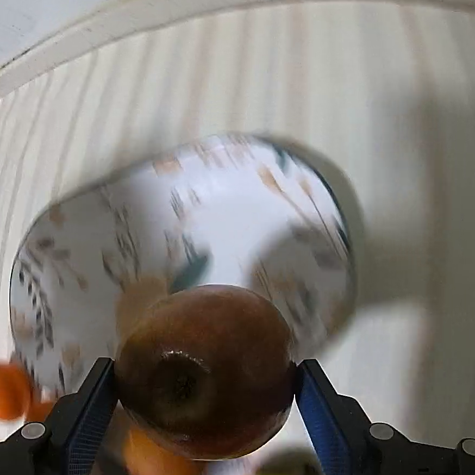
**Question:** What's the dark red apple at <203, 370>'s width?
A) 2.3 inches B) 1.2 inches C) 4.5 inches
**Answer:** A

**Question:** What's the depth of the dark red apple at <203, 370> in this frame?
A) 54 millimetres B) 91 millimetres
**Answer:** B

